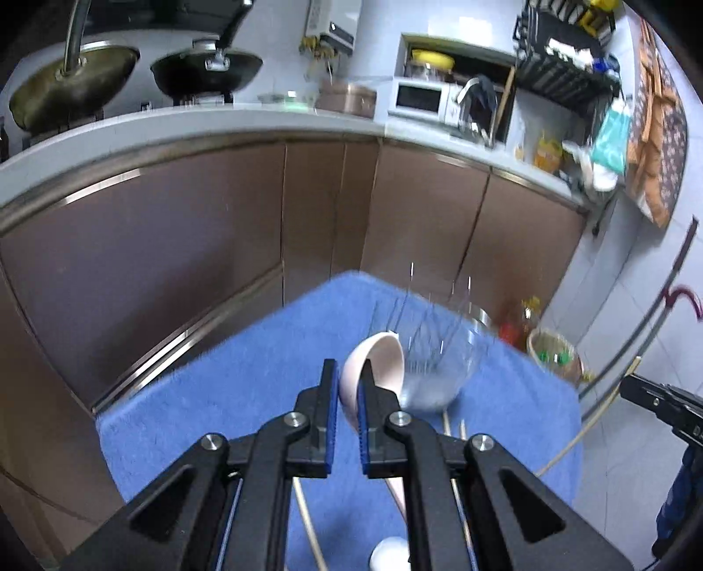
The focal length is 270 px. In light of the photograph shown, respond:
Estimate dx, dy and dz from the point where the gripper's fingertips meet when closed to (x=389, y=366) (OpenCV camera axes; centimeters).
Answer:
(2.4, 0.4, 1.3)

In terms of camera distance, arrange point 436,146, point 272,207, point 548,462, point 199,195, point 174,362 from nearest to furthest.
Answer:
point 548,462 < point 199,195 < point 174,362 < point 272,207 < point 436,146

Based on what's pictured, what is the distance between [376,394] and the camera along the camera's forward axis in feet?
0.314

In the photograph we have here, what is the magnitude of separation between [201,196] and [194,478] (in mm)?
438

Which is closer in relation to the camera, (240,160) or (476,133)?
(240,160)

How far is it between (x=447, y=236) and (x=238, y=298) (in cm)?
85.1

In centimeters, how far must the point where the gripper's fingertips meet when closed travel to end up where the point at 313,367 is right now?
26.6

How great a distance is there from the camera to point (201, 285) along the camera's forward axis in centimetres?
45.3

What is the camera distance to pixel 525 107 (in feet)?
3.134

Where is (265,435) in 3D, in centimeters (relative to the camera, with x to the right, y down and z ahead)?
(-2.5, 4.2, 7.1)

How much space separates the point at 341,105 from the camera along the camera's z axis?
1.140m

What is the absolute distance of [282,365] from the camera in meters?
0.376

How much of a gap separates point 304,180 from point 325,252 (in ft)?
1.046

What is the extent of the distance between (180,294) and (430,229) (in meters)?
0.959

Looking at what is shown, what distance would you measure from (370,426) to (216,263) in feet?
1.584

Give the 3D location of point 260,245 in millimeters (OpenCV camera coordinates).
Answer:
(-197, -114, 582)

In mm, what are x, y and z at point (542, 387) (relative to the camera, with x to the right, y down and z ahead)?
(361, 171, 382)

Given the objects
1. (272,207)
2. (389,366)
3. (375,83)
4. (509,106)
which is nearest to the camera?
(389,366)

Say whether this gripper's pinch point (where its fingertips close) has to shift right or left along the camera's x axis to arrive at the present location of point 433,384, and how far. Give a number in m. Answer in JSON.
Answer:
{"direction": "right", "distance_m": 0.106}

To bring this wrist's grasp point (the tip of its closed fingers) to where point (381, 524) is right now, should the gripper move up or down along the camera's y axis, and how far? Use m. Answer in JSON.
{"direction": "down", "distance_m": 0.210}

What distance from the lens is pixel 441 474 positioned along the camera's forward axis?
2.11 inches

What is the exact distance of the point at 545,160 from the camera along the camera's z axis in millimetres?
995

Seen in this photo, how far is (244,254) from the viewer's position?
0.541 m

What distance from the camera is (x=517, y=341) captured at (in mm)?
907

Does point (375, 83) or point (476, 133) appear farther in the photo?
point (375, 83)

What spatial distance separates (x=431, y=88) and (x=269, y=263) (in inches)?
53.45
